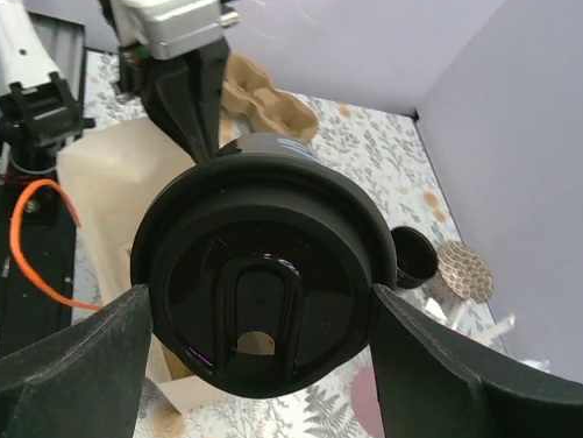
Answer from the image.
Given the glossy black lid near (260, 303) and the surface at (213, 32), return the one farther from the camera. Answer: The surface at (213, 32)
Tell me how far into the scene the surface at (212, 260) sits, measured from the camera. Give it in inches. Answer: 5.5 in
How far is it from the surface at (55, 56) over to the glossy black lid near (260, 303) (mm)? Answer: 760 mm
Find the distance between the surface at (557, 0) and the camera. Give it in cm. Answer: 82.5 cm
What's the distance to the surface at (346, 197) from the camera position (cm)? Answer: 14.0 cm
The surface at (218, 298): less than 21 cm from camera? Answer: Yes
